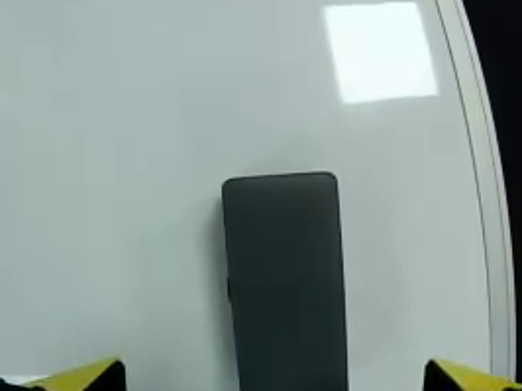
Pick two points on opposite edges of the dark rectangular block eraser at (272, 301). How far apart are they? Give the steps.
True size ≈ 4.5 cm
Endpoints: (233, 304), (344, 296)
Size in pixels = √((344 − 233)² + (304 − 296)²) = 111 px
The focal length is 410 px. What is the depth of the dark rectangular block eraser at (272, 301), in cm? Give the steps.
Depth = focal length × true size / size in pixels = 410 × 4.5 / 111 = 16.6 cm
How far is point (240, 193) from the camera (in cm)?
16.4
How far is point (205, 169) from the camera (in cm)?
20.3
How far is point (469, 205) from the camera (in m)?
0.201
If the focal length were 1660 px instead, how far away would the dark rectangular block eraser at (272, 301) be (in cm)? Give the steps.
Depth = focal length × true size / size in pixels = 1660 × 4.5 / 111 = 67.3 cm
